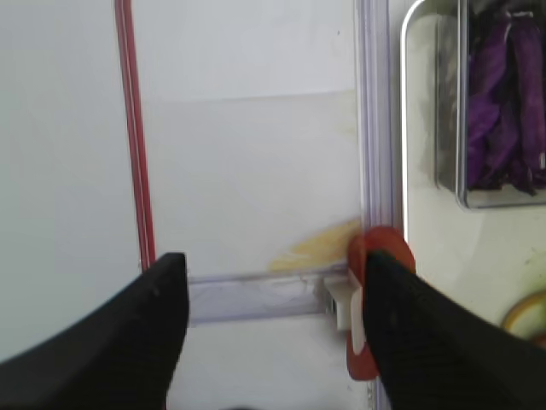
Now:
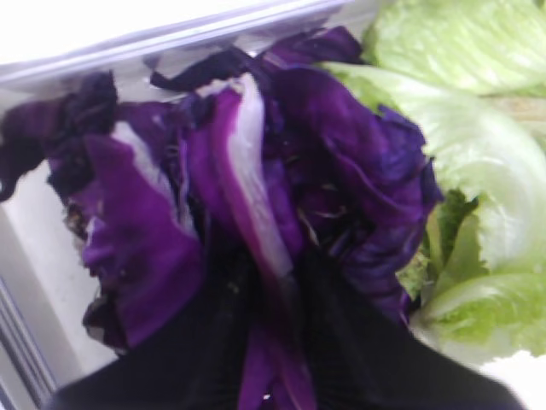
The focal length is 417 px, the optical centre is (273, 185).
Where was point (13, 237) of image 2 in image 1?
[403, 77]
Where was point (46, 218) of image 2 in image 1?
[420, 72]
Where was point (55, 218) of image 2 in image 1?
[423, 73]
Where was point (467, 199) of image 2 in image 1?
out of view
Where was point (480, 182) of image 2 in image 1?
out of view
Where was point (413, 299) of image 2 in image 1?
out of view
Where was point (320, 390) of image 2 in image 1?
on the gripper
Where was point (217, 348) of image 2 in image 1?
on the gripper
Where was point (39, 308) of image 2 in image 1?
[399, 115]
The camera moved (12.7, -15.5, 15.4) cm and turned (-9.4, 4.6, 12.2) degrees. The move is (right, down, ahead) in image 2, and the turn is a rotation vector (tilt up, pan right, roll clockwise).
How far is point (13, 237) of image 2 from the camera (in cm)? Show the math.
Same point in image 1: (403, 77)
Lens distortion: small
With the camera's turn undone = (403, 77) rotated by (9.4, -4.6, -12.2) degrees = (340, -20)
Parallax in x = 340 - 13 = 327 px
Pixels from centre = 340 - 273 = 67 px
Depth = (focal length * move right - pixels from centre * move ahead) / parallax = (417 * 12.7 - 67 * 15.4) / 327 = (5295.9 - 1031.8) / 327 = 4264.1 / 327 = 13.0 cm
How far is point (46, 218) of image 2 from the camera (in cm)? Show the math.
Same point in image 1: (420, 72)
Lens distortion: small
With the camera's turn undone = (420, 72) rotated by (9.4, -4.6, -12.2) degrees = (356, -29)
Parallax in x = 356 - 46 = 310 px
Pixels from centre = 356 - 273 = 83 px
Depth = (focal length * move right - pixels from centre * move ahead) / parallax = (417 * 12.7 - 83 * 15.4) / 310 = (5295.9 - 1278.2) / 310 = 4017.7 / 310 = 13.0 cm
